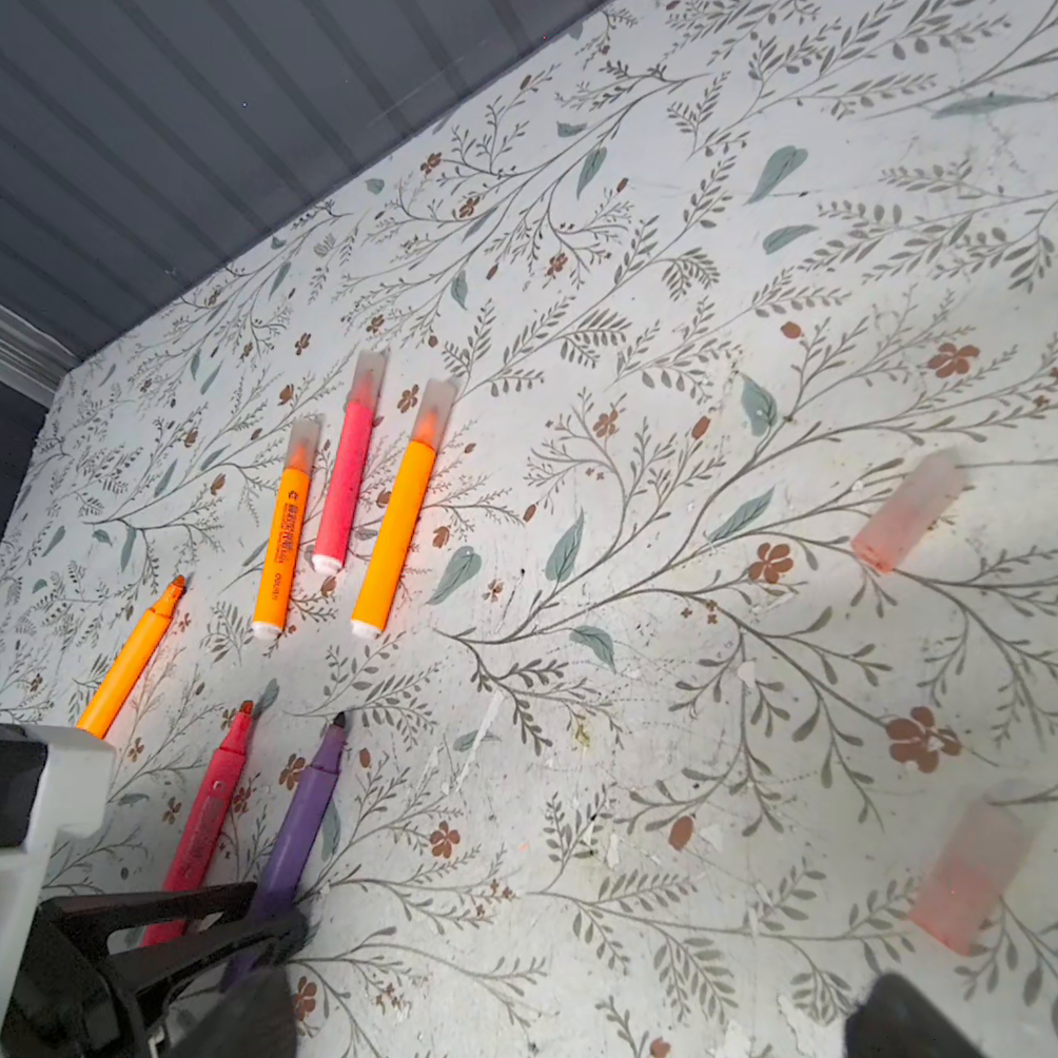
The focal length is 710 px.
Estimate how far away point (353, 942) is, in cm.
29.0
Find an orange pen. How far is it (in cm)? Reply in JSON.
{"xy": [411, 486], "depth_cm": 35.9}
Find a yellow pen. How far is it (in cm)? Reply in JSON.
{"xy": [291, 504], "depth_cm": 41.1}
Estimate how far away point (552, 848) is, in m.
0.26
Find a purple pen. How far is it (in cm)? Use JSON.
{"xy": [319, 780], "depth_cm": 32.1}
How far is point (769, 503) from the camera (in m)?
0.26
